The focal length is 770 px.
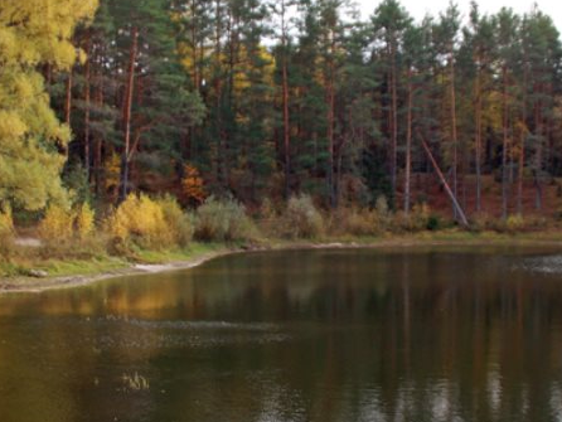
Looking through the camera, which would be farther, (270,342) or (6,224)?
(6,224)

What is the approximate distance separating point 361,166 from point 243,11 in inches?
636

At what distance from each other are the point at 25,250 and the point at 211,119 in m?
35.1

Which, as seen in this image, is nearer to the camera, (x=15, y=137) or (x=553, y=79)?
(x=15, y=137)

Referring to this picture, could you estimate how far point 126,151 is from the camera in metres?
46.7

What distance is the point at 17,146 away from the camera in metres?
23.2

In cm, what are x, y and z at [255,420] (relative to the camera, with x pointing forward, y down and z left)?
(1232, 335, 42)

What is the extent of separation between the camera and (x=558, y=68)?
72.6 m

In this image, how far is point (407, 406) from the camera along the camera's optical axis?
13474 mm

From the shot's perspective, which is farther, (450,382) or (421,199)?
(421,199)

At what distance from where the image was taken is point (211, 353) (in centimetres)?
1734

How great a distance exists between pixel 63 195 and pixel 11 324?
5.92 m

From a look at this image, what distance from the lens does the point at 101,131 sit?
47.6 meters

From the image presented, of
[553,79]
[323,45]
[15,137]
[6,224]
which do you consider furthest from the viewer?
[553,79]

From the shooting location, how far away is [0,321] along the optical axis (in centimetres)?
1991

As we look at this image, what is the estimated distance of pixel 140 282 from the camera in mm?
30732

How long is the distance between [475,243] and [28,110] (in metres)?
39.9

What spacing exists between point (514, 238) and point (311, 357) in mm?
44190

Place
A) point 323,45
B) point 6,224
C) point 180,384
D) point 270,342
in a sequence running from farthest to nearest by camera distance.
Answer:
point 323,45 → point 6,224 → point 270,342 → point 180,384

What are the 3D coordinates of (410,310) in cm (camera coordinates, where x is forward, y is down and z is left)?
(2499, 317, -409)

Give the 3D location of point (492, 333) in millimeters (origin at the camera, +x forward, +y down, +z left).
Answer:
(21129, 3261, -5599)

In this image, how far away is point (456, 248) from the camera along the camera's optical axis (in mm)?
52743

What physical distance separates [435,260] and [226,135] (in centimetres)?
2502
